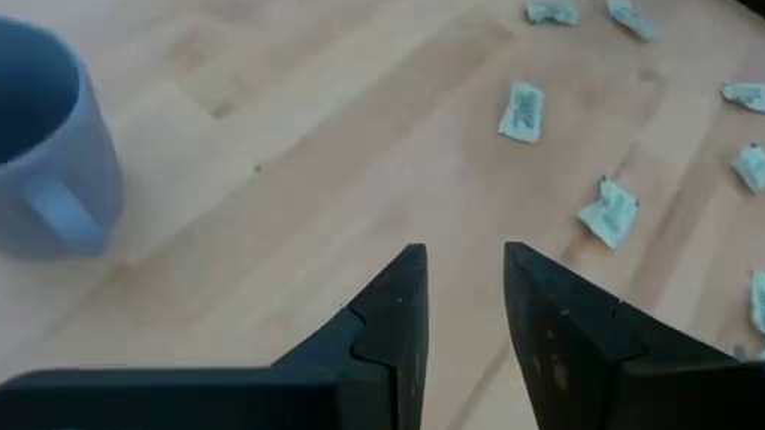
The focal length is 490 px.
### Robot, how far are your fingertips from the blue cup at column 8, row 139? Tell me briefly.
That's about 277 mm.

